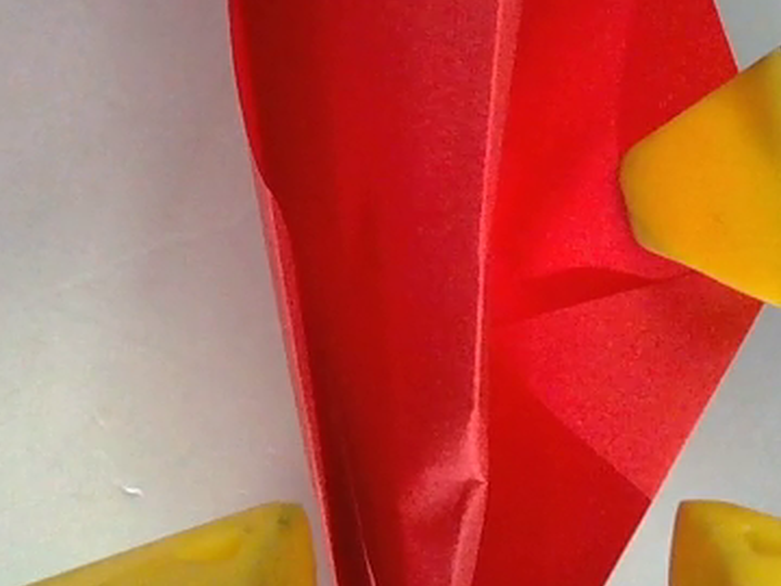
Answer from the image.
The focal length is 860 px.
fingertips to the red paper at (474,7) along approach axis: 7.1 cm
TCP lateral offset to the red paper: left by 0.3 cm
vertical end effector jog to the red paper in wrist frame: up by 4.4 cm
